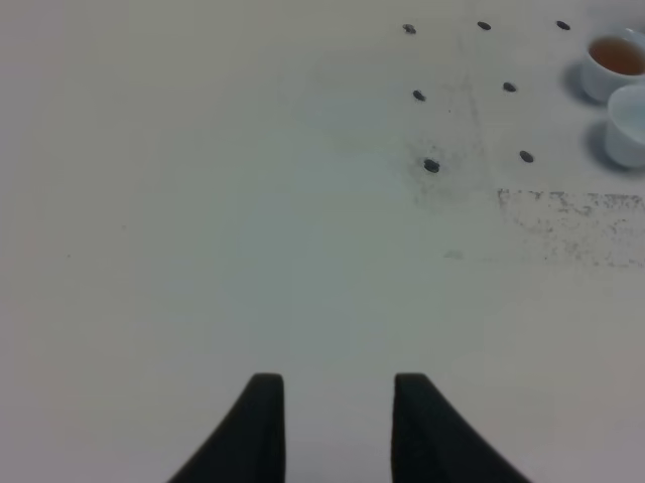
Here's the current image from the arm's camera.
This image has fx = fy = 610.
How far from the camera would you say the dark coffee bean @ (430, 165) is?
Approx. 441 millimeters

